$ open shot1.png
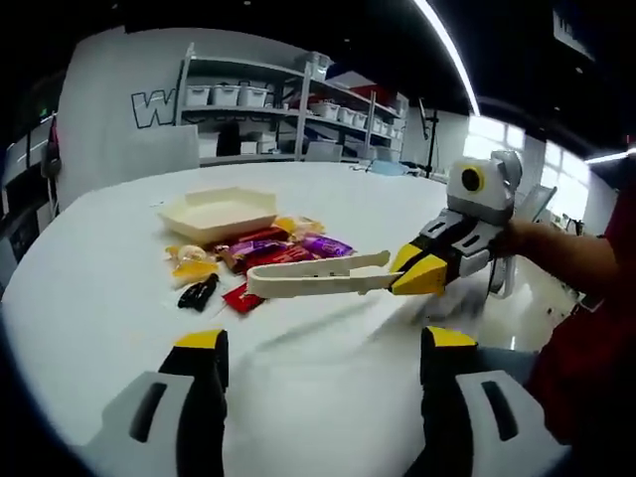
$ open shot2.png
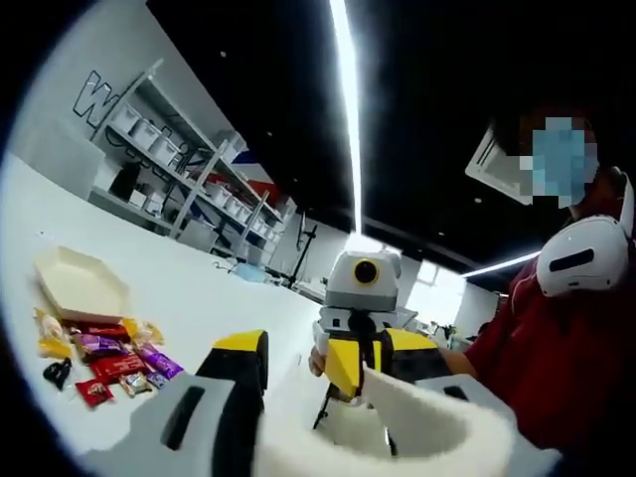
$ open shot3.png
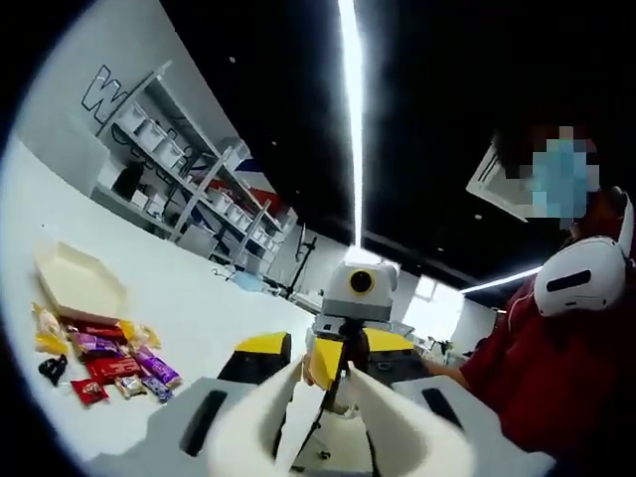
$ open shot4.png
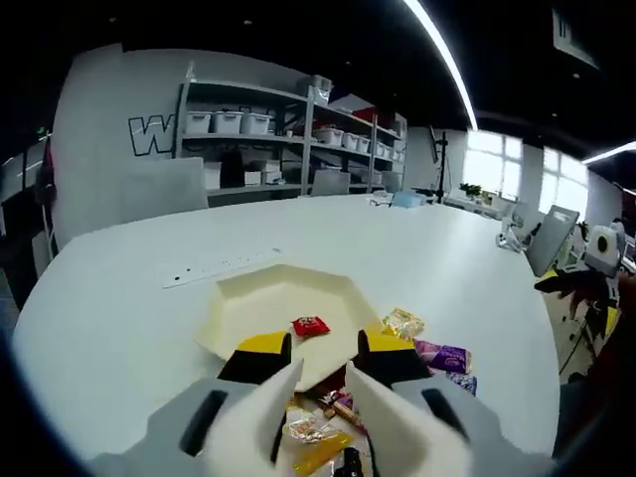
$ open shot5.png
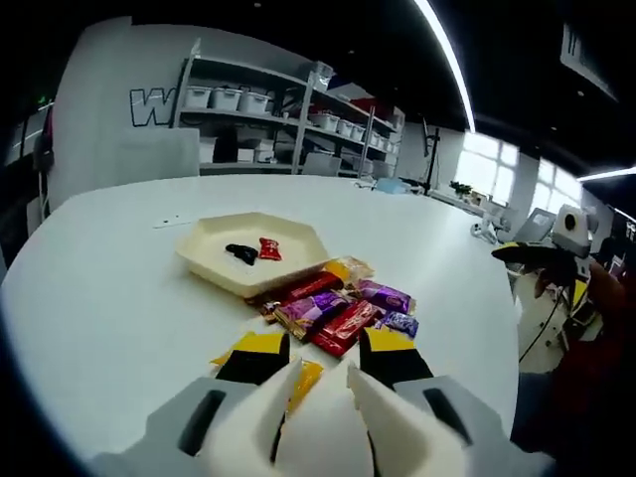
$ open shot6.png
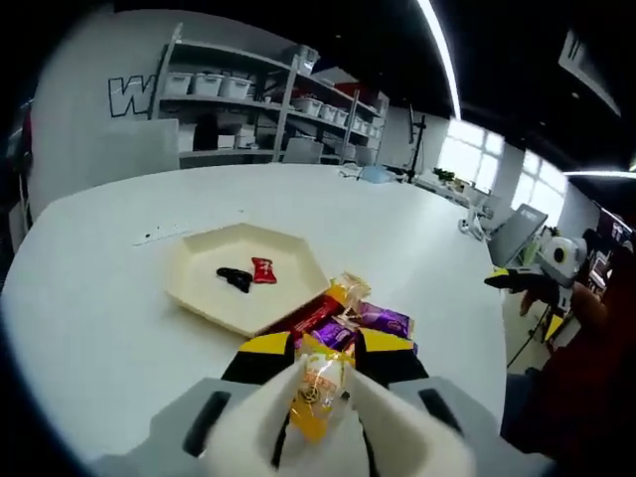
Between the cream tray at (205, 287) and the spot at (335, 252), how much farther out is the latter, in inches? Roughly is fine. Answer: approx. 6 in
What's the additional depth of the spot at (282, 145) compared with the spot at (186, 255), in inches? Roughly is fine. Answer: approx. 98 in
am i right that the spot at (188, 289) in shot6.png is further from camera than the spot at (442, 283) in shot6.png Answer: no
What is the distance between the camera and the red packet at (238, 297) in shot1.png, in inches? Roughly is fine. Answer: approx. 7 in
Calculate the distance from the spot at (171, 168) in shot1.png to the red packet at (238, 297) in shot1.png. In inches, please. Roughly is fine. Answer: approx. 43 in
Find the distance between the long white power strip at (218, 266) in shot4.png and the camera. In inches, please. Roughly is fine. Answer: approx. 14 in
